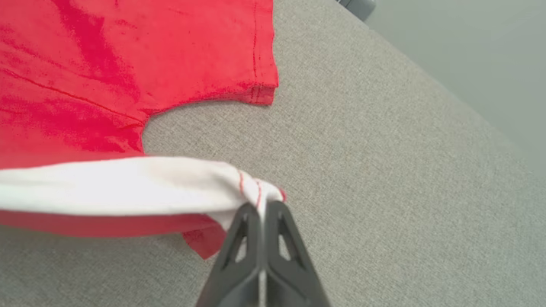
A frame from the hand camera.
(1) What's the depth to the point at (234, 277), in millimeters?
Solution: Roughly 76 mm from the viewpoint.
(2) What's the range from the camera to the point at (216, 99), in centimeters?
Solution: Close to 28.9 cm.
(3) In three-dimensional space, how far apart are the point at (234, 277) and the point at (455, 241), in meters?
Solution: Close to 0.311 m.
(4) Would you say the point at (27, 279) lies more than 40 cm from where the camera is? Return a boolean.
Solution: false
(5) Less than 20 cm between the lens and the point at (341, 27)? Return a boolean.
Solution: false
